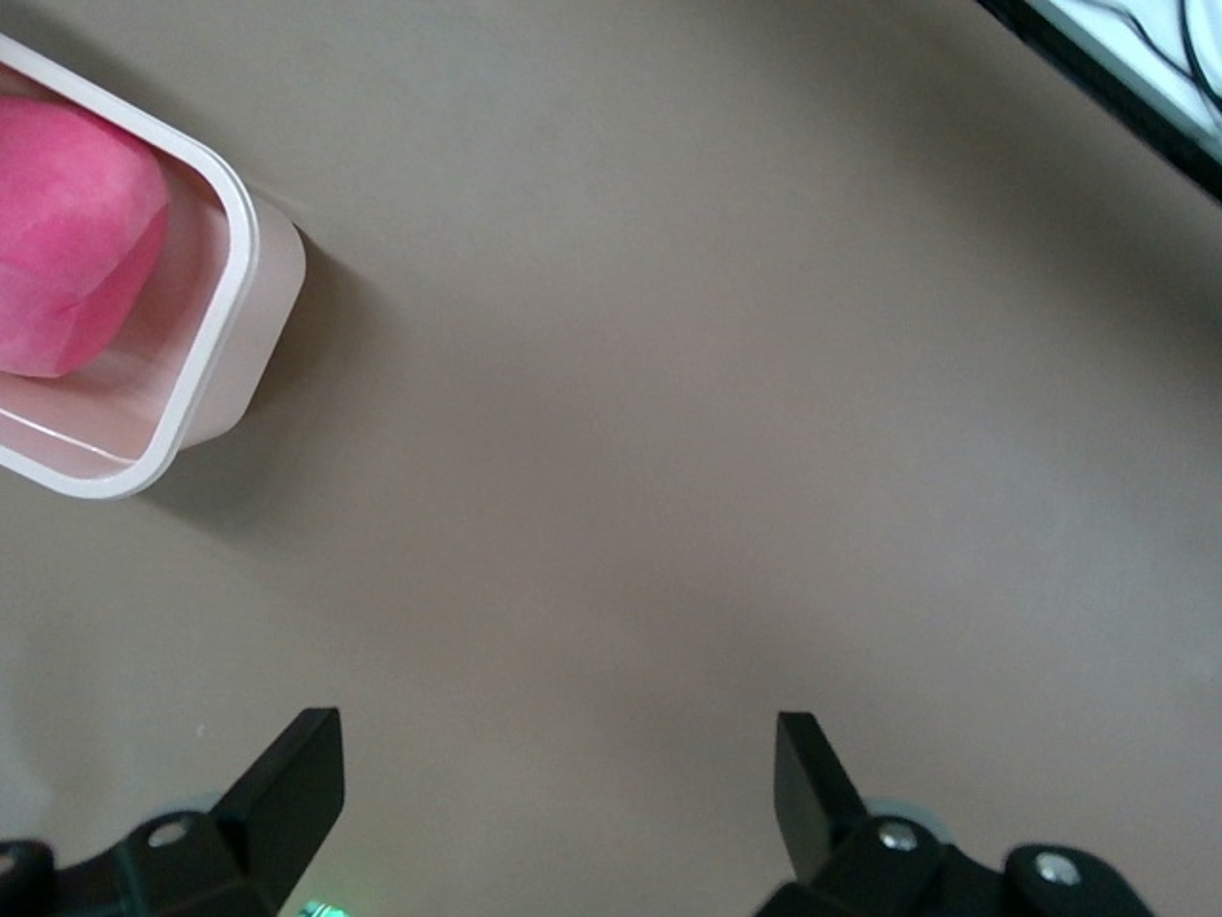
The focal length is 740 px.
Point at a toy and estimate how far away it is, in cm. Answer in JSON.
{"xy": [65, 228], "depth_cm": 45.7}
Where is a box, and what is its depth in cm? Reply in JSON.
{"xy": [239, 268], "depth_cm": 44.3}
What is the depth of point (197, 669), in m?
0.630
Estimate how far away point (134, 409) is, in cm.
57.3
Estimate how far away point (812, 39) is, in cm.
54.2
